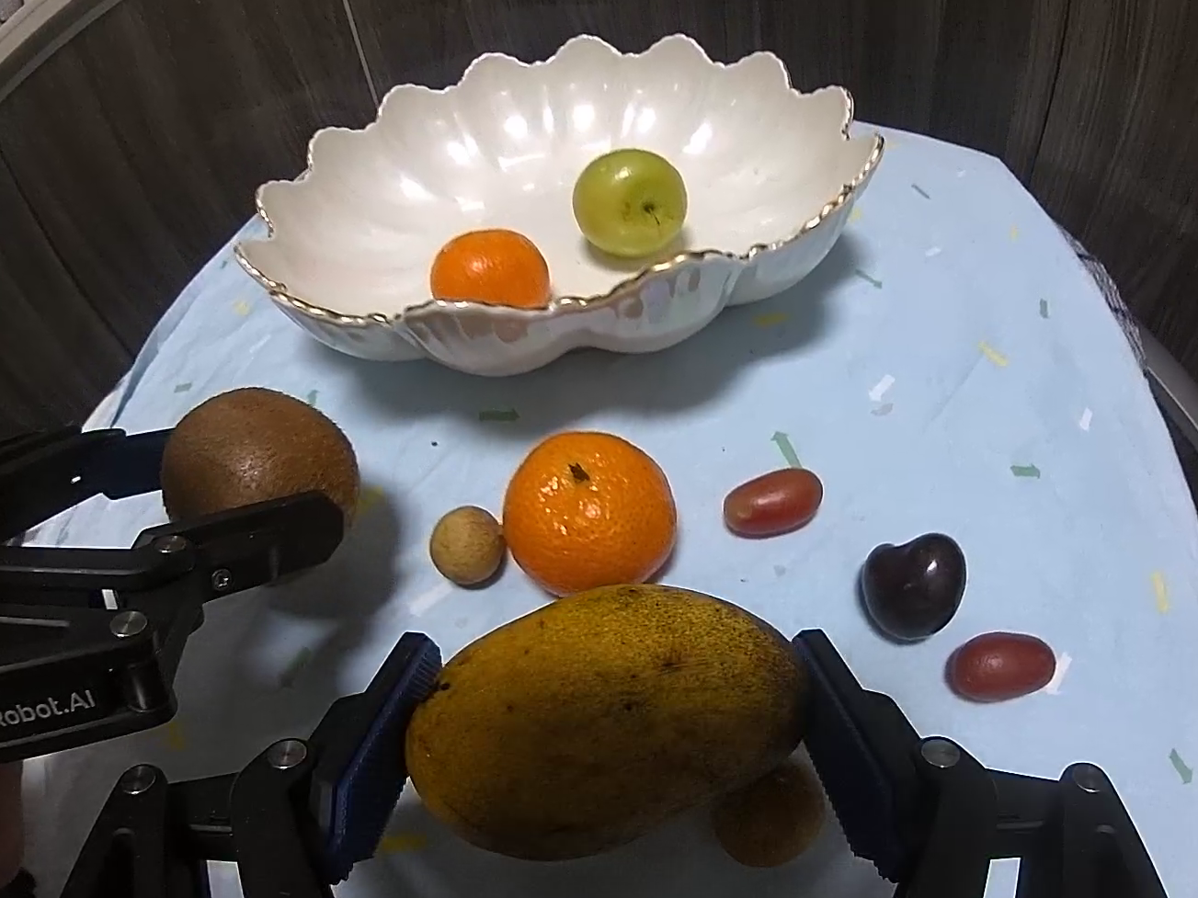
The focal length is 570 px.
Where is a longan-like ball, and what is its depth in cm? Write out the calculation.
Location: (468, 545)
Edges: (437, 522), (501, 570)
Size in pixels = √((501 - 437)² + (570 - 522)²) = 80 px
Actual size ≈ 2.3 cm
Distance from the camera = focal length · actual size / size in pixels = 570 · 2.3 / 80 = 16.4 cm
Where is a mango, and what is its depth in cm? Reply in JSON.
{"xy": [604, 718], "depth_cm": 8.6}
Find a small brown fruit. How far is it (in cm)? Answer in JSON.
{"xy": [765, 819], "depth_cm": 10.2}
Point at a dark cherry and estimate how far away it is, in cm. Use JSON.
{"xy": [914, 586], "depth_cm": 12.7}
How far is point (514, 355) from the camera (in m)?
0.163
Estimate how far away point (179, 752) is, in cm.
13.5
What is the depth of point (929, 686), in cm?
13.0
